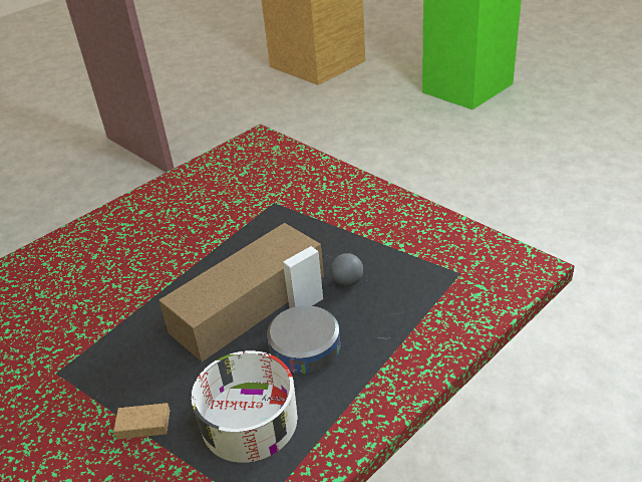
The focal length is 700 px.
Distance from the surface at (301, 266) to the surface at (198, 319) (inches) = 5 inches
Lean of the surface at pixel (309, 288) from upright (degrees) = 0°
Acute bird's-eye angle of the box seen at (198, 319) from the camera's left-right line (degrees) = 44°
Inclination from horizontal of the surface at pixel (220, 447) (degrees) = 88°
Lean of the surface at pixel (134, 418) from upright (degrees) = 90°
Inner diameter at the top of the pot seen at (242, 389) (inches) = 4 inches
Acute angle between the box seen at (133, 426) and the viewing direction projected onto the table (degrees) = 90°
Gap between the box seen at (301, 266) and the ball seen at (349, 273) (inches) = 1 inch
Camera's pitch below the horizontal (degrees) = 38°
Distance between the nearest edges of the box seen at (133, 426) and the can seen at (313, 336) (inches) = 5 inches
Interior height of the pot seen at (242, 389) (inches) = 2 inches
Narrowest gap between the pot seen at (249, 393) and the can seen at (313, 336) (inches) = 1 inch
